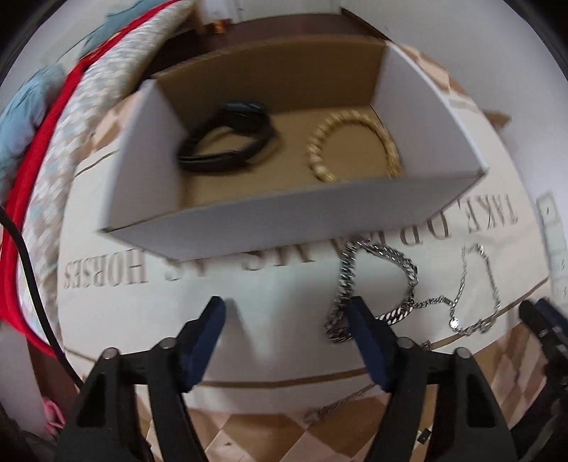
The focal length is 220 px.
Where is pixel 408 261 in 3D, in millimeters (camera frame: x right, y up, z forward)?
(80, -13, 126)

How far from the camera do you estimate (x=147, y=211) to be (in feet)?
0.345

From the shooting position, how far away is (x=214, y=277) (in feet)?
0.441

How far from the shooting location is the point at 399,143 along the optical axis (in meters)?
0.138

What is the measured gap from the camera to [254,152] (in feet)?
0.464

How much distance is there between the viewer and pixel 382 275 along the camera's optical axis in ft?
0.414

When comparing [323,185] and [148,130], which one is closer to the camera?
[323,185]

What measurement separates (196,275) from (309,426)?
0.127 metres

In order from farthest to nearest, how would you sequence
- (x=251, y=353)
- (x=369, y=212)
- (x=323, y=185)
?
(x=251, y=353) > (x=369, y=212) > (x=323, y=185)

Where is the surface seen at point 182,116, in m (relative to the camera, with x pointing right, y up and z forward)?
(-0.085, 0.102, 0.143)

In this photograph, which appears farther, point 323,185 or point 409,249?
point 409,249

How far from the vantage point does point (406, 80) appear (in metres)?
0.098

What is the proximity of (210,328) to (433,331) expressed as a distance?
138 millimetres

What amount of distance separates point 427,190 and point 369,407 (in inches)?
5.22

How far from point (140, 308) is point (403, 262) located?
7.46 inches

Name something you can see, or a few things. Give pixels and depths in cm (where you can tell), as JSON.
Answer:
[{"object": "black wristband", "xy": [227, 141], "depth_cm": 15.9}, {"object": "beaded bracelet", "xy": [351, 141]}, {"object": "thick curb chain", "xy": [376, 280]}]

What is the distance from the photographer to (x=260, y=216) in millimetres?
84

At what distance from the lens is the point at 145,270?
0.459 ft
